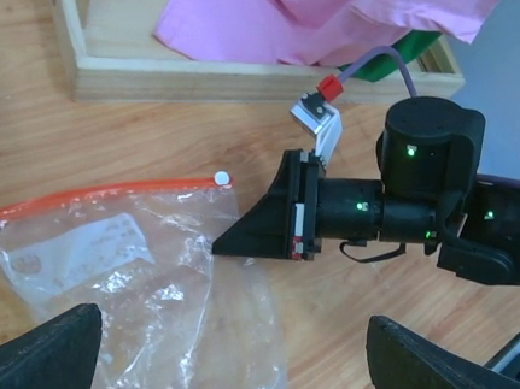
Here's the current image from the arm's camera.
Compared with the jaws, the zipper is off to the left.
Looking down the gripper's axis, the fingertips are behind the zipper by 8.7 inches.
